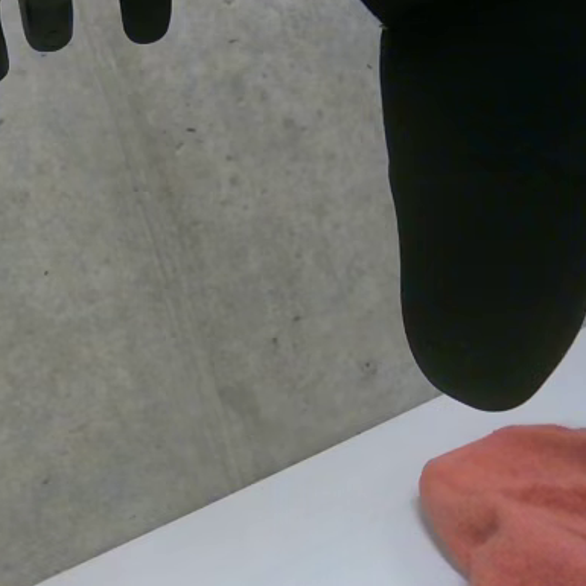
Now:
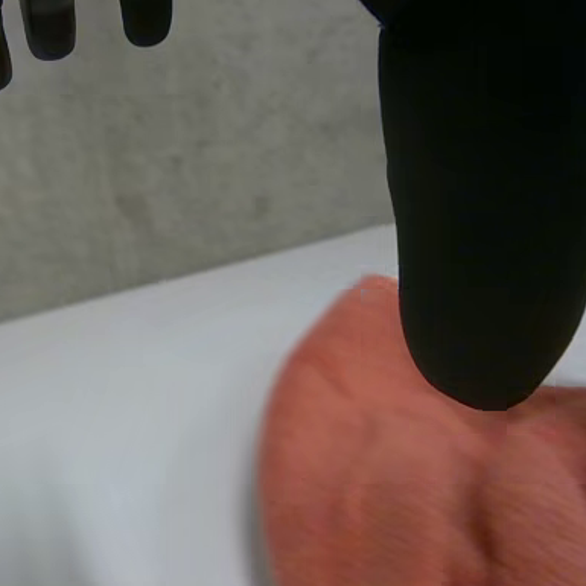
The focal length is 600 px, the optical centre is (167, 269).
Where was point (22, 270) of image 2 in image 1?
[131, 484]
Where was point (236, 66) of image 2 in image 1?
[317, 235]
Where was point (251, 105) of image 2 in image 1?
[339, 270]
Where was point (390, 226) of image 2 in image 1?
hidden
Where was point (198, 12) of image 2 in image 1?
[271, 192]
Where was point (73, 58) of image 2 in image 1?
[157, 260]
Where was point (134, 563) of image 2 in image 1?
out of view
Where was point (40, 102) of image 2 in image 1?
[130, 309]
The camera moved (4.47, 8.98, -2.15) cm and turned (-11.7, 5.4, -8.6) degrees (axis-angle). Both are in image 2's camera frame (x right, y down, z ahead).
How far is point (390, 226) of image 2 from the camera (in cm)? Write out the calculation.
Match in image 1: hidden, so can't triangulate
Depth by eye: about 90.2 cm
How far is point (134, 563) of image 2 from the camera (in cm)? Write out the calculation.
Match in image 1: out of view, so can't triangulate
Depth by eye: about 31.9 cm
